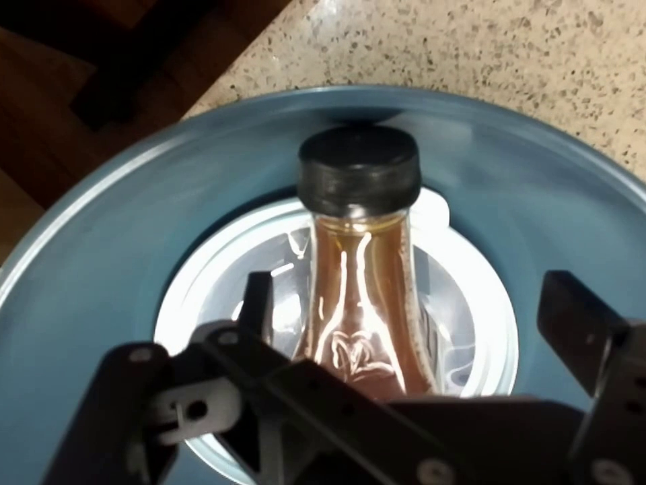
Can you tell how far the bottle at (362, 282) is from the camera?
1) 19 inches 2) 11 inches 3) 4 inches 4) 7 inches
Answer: 4)
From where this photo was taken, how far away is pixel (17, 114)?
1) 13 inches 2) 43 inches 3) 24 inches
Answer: 2)
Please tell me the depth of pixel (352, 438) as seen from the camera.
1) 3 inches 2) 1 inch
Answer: 1)
